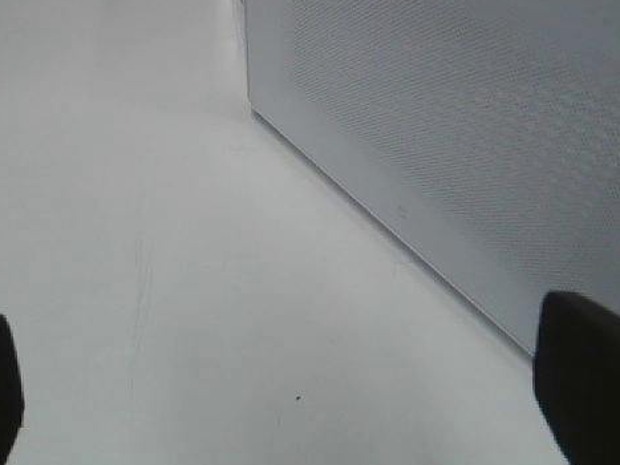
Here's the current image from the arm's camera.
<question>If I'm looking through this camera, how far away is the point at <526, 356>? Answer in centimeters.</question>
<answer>40.9 centimeters</answer>
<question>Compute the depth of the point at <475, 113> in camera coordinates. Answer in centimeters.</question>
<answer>33.6 centimeters</answer>
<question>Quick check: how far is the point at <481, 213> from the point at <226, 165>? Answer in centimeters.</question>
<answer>20.7 centimeters</answer>
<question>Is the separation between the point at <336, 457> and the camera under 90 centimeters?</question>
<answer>yes</answer>
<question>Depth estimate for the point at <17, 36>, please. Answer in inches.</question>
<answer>23.2 inches</answer>
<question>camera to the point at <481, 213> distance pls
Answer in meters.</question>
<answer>0.372 meters</answer>
